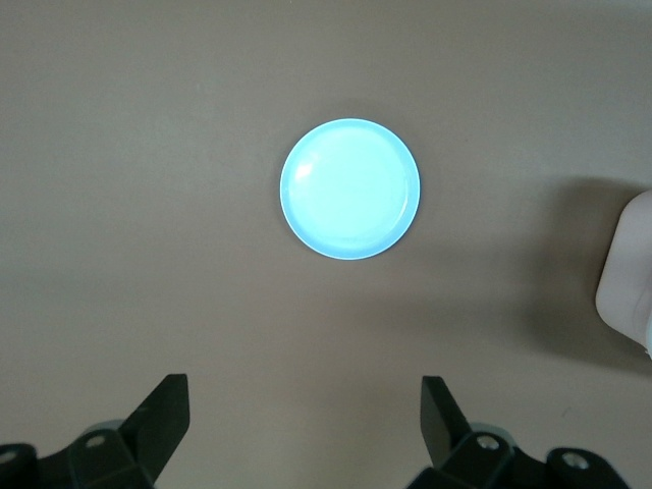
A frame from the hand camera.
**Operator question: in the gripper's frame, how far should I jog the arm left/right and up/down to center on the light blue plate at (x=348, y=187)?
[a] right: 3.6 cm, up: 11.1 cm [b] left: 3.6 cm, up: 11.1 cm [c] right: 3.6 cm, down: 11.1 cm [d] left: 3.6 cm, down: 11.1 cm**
a

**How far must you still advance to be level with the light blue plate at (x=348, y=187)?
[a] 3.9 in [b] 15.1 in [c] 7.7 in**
b

